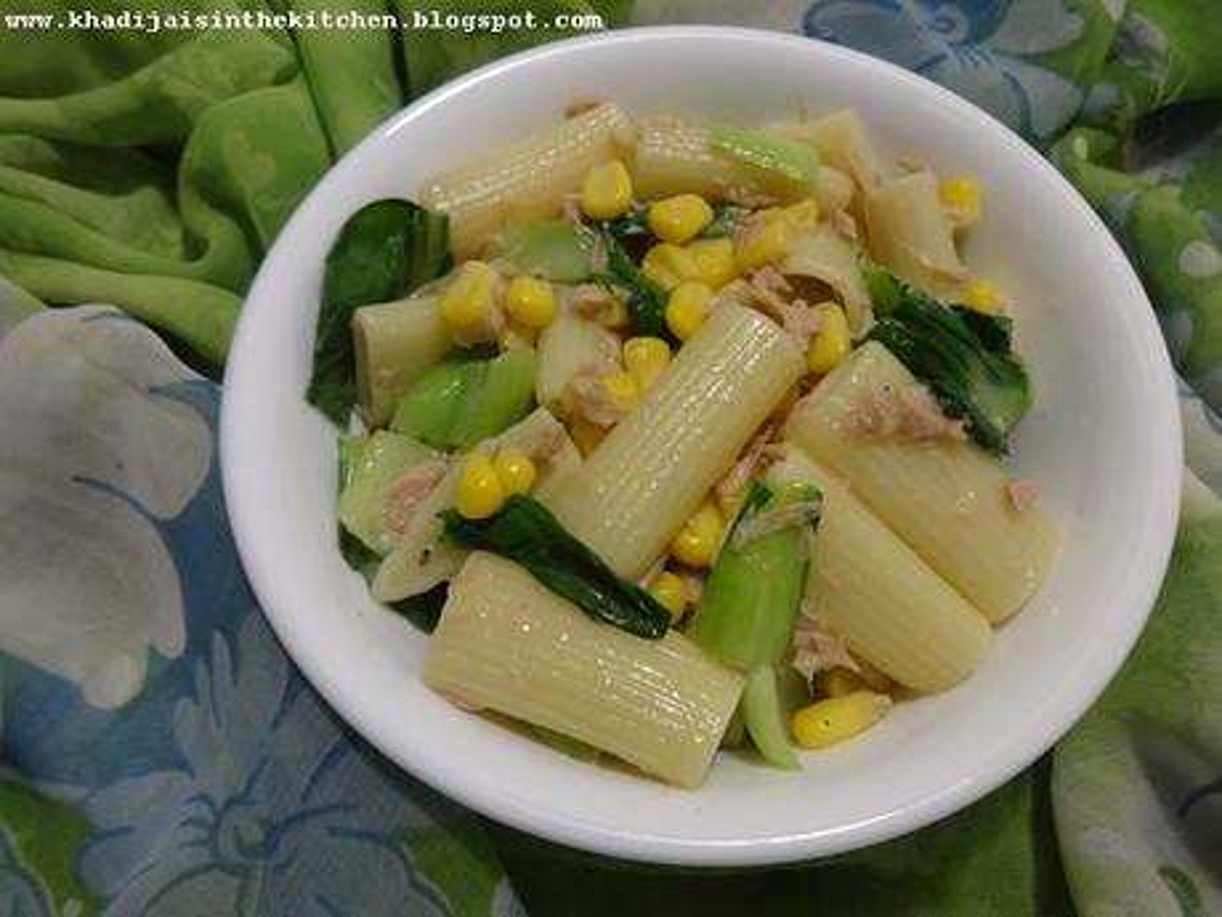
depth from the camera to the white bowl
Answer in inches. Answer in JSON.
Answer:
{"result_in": 13.9}
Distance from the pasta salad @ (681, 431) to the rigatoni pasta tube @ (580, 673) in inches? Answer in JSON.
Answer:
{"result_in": 1.7}
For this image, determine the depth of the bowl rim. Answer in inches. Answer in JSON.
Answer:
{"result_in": 12.1}
